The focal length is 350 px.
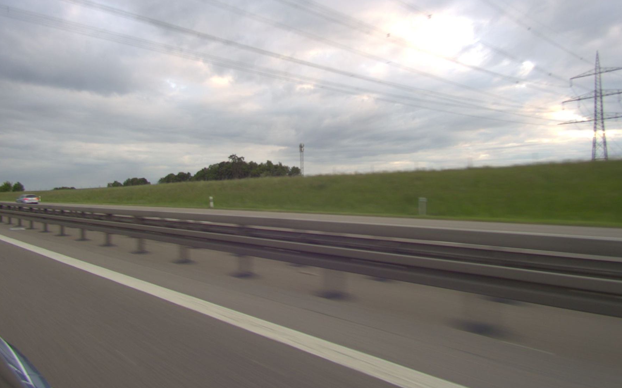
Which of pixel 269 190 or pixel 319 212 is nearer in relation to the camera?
pixel 319 212

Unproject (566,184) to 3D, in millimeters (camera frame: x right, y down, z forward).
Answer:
(15499, -578, 22077)

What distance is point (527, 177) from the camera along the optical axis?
80.8 ft

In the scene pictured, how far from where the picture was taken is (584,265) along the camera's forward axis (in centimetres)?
512

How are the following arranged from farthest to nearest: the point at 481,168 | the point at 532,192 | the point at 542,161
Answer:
the point at 481,168, the point at 542,161, the point at 532,192

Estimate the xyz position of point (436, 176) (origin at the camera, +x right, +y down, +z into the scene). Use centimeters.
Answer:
(1054, -145, 2996)

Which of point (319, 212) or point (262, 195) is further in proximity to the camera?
point (262, 195)

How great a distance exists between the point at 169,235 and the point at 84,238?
9.80 ft

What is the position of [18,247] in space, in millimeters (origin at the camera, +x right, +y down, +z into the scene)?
(-8187, 1456, 9514)

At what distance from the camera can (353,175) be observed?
39.3 meters

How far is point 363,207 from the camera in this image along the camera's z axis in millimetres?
26098

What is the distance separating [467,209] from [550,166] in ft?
35.9

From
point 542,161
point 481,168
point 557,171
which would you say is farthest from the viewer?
point 481,168

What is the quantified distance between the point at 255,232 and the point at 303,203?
68.3ft

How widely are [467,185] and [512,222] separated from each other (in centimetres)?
945

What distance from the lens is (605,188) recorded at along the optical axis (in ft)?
67.1

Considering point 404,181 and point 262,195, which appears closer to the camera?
point 404,181

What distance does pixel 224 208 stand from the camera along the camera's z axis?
33.5 metres

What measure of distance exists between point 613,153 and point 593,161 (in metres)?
3.07

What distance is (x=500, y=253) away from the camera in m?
5.69

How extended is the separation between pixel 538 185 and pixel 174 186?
47.2 m

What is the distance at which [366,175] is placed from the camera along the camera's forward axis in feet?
119

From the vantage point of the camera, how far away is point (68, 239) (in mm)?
12031
